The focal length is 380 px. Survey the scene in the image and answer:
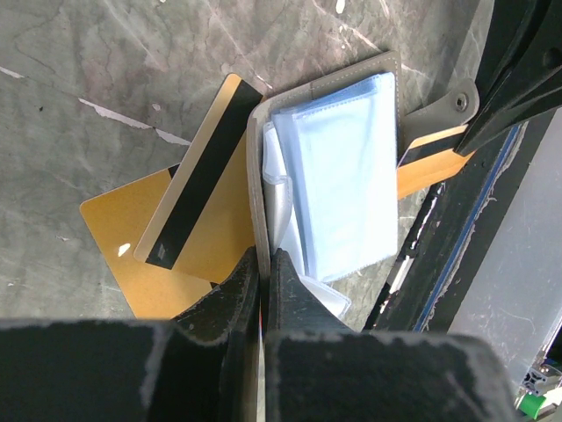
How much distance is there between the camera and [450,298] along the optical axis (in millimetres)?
333

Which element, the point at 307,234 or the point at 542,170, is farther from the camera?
the point at 542,170

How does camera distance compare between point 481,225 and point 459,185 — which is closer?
point 459,185

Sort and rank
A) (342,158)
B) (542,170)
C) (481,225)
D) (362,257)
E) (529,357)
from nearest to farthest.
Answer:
1. (342,158)
2. (362,257)
3. (481,225)
4. (542,170)
5. (529,357)

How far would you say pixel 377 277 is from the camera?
265 millimetres

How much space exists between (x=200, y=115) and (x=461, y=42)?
0.176m

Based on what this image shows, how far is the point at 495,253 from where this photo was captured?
0.360m

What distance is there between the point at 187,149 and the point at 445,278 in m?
0.252

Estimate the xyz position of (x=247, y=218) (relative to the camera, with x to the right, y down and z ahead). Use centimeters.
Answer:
(-1.6, 0.4, 18.2)

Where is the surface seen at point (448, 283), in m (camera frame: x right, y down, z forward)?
(0.142, 0.062, 0.318)

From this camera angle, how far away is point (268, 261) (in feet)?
0.413

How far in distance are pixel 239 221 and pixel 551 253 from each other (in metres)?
0.458

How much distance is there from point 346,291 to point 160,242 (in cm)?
13.5

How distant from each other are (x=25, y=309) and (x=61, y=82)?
0.083 m

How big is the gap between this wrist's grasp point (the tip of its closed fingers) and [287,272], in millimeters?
37

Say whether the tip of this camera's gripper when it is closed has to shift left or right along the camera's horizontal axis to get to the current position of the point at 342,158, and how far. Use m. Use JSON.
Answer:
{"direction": "right", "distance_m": 0.033}

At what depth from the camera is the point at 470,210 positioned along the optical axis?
0.304 metres

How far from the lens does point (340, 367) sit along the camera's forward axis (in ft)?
0.103

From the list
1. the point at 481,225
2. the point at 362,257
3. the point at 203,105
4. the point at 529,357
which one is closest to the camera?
the point at 203,105

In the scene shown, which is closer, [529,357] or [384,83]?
[384,83]

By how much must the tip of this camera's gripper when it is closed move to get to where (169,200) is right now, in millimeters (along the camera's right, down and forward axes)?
(-42, -23, 7)

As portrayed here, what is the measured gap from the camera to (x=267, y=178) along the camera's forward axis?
0.165m

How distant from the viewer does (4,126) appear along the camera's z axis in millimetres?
118

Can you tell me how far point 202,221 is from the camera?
168 millimetres

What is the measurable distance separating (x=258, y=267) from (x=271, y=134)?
0.067 m

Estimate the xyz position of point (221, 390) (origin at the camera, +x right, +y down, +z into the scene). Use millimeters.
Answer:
(-8, 25, 53)

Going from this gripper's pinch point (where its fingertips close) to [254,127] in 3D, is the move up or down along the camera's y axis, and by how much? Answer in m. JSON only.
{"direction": "up", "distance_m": 0.054}
